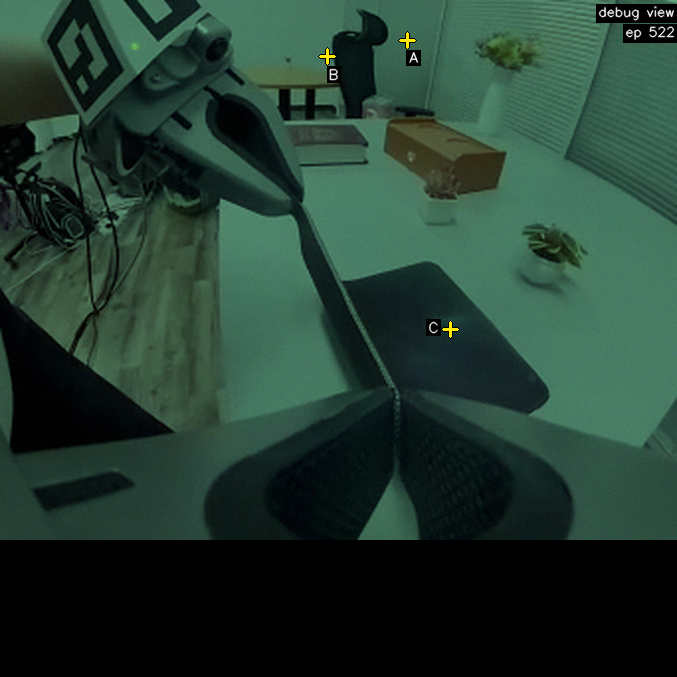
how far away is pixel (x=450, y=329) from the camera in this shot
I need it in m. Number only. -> 0.281
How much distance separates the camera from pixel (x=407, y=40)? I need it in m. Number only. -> 1.720
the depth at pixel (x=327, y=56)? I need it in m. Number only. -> 2.937
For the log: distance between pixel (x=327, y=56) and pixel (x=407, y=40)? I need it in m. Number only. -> 1.576
